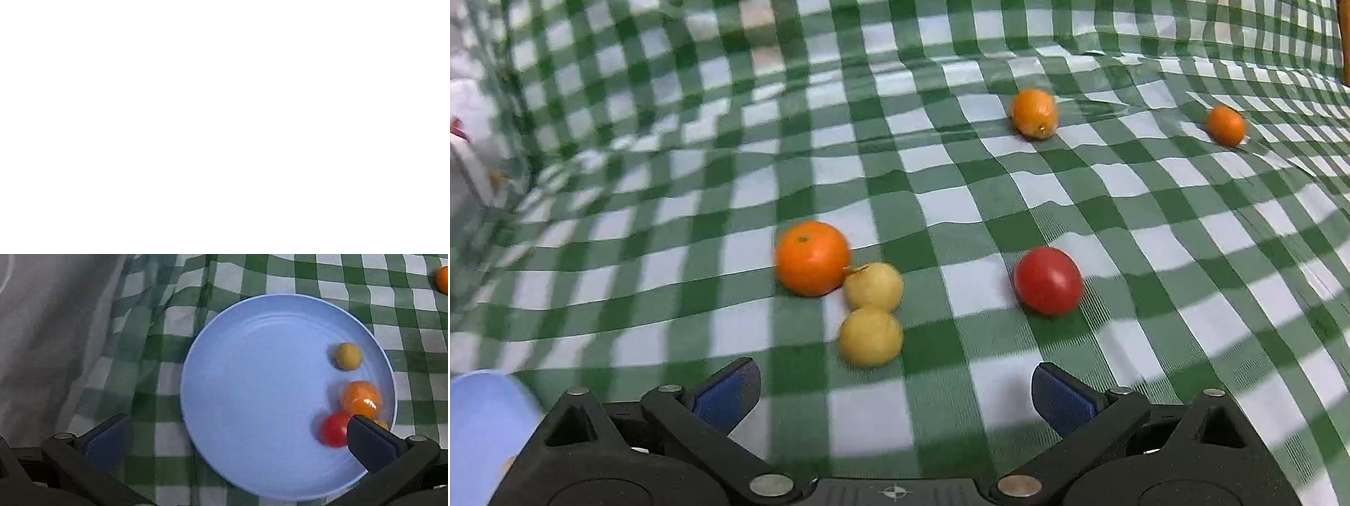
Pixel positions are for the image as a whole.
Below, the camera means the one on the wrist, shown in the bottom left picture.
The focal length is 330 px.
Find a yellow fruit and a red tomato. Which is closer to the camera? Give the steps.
Yellow fruit: pixel (348, 356), depth ≈ 30.6 cm
Red tomato: pixel (334, 429), depth ≈ 26.9 cm
Comparison: 26.9 < 30.6
Answer: red tomato
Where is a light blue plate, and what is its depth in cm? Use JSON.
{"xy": [252, 374], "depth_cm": 31.0}
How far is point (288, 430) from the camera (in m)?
0.286
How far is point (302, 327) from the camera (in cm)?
33.3
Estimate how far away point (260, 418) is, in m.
0.291
